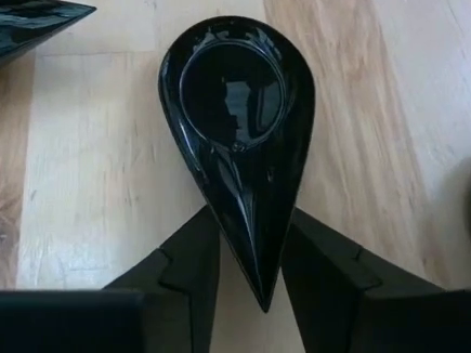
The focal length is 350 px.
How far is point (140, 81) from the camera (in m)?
0.127
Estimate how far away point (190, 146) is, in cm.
9.8
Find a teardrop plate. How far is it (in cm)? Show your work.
Position in the image: (237, 126)
Opposite edges: (197, 184), (312, 127)
Span in pixels = √((312 - 197)² + (184 - 127)²) = 128 px
Real span ≈ 3.7 cm
Depth = focal length × real span / span in pixels = 350 × 3.7 / 128 = 10.1 cm
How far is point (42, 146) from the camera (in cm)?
11.8
